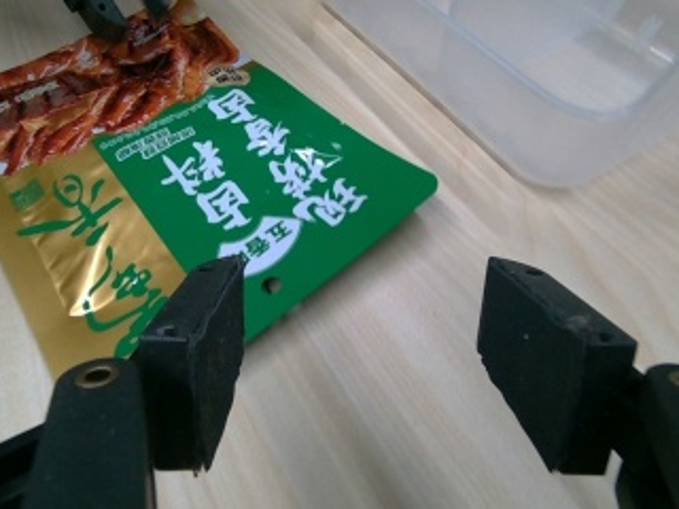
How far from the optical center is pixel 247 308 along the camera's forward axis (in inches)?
6.77

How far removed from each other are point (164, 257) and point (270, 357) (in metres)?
0.06

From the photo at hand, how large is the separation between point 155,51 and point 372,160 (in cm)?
14.6

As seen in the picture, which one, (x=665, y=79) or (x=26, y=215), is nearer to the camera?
(x=665, y=79)

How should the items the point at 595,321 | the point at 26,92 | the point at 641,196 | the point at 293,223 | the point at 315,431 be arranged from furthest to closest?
the point at 26,92 > the point at 641,196 > the point at 293,223 > the point at 315,431 > the point at 595,321

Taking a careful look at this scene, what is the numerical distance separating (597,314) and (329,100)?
20.0cm

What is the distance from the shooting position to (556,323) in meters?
0.08

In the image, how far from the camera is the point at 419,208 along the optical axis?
0.21m

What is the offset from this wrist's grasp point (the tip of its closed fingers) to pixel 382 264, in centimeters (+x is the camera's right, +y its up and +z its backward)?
(1.4, 0.5, -8.1)

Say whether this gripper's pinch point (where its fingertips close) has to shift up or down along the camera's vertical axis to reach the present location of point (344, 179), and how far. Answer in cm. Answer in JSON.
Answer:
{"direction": "up", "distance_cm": 4.2}

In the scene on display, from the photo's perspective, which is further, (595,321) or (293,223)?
(293,223)

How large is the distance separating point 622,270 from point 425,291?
8.1 cm

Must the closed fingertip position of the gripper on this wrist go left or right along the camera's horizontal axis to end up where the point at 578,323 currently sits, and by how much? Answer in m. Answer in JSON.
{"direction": "right", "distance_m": 0.034}

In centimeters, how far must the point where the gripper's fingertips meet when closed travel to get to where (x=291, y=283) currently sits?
6.8

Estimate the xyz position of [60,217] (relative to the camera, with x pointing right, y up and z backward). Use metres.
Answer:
(-0.125, 0.017, -0.199)

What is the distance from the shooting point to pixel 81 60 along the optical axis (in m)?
0.25

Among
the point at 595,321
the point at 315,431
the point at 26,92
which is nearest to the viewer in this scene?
the point at 595,321

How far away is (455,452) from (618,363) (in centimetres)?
9.8

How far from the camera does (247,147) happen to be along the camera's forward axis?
0.22 metres

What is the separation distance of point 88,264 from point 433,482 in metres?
0.16

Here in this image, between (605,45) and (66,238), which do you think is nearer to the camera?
(66,238)

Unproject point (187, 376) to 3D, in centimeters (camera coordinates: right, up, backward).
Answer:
(-2.3, -1.8, -6.7)

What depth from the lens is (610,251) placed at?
0.20 m

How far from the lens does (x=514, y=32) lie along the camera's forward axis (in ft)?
0.92

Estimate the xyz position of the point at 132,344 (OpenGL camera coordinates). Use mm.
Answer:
(-77, -34, -168)

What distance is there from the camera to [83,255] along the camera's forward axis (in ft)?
0.62

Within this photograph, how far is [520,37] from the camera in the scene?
27.6 cm
